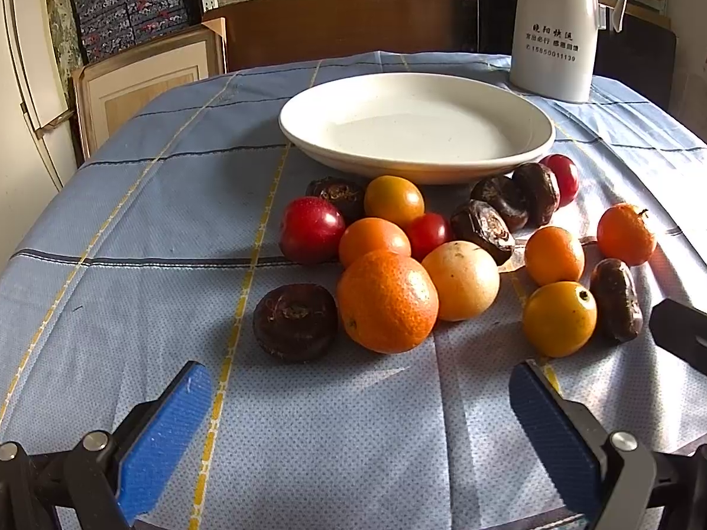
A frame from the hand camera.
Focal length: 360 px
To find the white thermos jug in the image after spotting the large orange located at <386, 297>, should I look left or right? right
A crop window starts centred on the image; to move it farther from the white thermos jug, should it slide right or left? left
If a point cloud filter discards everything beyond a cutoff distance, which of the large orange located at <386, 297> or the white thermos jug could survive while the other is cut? the large orange
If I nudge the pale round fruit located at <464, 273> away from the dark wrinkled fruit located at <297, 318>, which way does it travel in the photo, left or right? right
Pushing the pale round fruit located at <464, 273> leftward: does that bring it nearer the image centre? yes
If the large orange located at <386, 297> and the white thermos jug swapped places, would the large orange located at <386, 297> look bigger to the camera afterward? no
